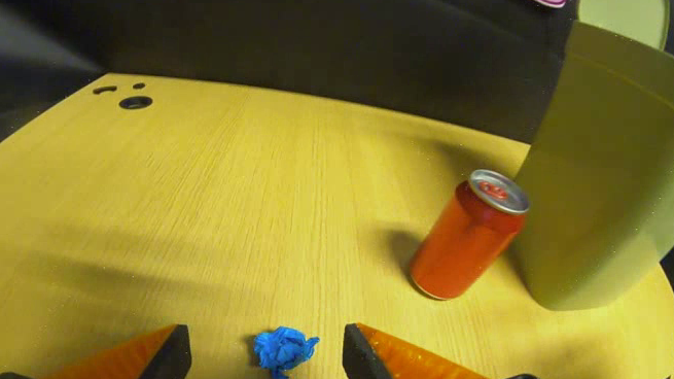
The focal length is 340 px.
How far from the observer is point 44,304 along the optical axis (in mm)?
152

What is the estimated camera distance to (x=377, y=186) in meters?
0.393

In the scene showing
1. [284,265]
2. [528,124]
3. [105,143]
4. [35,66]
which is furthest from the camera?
[528,124]

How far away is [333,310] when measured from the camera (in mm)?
235

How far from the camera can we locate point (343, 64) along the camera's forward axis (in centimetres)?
50.8

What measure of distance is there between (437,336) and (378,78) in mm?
454

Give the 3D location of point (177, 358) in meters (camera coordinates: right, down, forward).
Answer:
(-0.065, 0.086, 0.114)

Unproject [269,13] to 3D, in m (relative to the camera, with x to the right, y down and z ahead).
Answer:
(-0.088, -0.302, 0.427)

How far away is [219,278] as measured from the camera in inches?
9.09

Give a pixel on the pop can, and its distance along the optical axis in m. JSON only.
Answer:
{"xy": [468, 235], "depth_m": 0.226}

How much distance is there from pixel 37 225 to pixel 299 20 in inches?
18.19

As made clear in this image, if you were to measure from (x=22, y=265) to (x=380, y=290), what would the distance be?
301 millimetres

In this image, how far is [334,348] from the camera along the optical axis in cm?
20.7

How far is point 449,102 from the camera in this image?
0.581 m

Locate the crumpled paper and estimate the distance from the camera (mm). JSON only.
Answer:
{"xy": [285, 350], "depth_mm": 187}

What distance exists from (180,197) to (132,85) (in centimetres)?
36.9

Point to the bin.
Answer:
[615,187]

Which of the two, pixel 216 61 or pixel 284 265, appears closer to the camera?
pixel 284 265

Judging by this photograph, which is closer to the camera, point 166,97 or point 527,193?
point 527,193

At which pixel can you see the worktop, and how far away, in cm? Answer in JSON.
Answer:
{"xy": [180, 216], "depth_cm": 27.1}

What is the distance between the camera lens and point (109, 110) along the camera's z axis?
397mm
